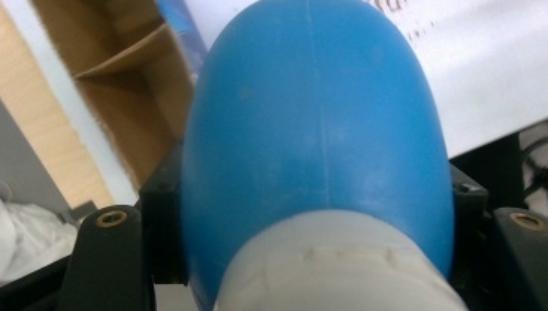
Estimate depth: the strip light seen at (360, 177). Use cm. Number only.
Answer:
Not in frame
What's the length of the vector from the surface at (274, 148) to the surface at (14, 99)? Use cm. Number only.
Answer:
54.3
is there a bottle here
Answer yes or no.
Answer:
Yes
